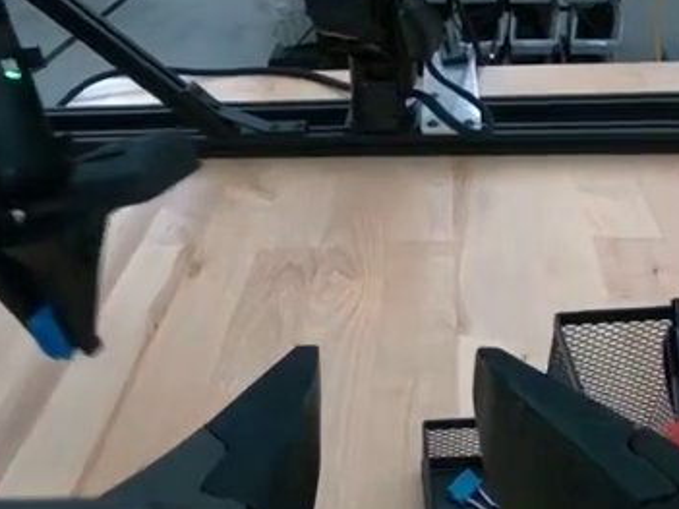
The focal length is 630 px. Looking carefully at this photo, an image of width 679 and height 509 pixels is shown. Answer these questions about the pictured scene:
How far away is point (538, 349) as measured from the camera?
357mm

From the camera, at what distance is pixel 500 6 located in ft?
6.42

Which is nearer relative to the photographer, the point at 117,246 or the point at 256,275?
the point at 256,275

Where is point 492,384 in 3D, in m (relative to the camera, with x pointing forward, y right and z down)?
(0.095, 0.023, 0.020)

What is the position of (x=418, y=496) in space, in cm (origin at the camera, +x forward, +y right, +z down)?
(29.3, 3.7, 11.4)

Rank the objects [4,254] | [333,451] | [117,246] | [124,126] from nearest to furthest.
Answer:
1. [4,254]
2. [333,451]
3. [117,246]
4. [124,126]

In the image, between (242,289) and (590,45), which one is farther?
(590,45)

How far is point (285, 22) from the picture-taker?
9.323ft

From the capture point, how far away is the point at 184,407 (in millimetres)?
345

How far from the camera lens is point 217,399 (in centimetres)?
34.7

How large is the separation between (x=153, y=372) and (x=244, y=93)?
0.38 metres

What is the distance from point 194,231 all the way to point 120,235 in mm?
58

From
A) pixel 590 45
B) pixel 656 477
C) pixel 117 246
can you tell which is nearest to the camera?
pixel 656 477

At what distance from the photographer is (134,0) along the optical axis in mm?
3774

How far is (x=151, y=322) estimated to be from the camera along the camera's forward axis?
401 millimetres

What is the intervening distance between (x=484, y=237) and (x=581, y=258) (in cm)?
6.6

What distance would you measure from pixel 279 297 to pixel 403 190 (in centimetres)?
14.6

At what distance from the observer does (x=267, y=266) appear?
43.6cm

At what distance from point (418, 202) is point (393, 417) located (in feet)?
0.66

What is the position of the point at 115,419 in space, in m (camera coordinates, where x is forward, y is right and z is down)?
(0.343, -0.124, 0.091)

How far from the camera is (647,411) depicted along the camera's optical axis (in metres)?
0.23

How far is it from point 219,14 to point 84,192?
3.46 m

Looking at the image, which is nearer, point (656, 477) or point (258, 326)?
point (656, 477)
